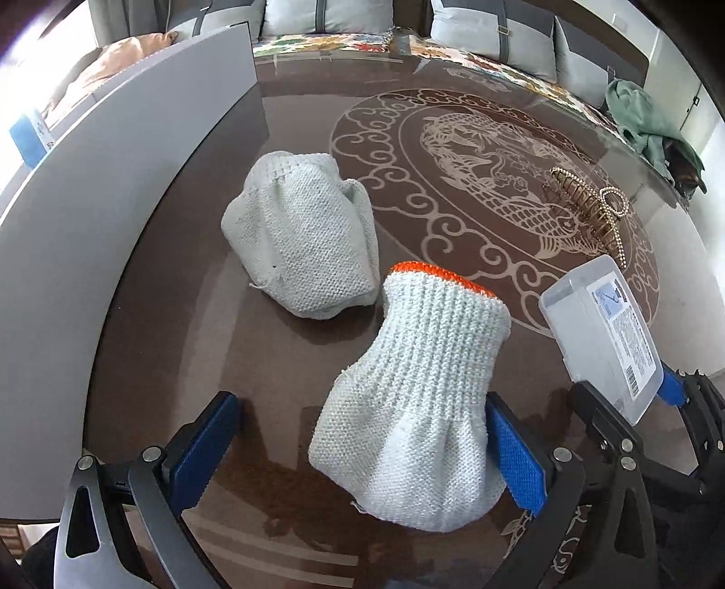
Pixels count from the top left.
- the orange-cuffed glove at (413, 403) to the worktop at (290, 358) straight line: 6.2cm
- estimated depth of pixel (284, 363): 12.2cm
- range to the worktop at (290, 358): 12.3cm
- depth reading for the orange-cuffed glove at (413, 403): 8.5cm
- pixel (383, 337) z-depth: 9.6cm
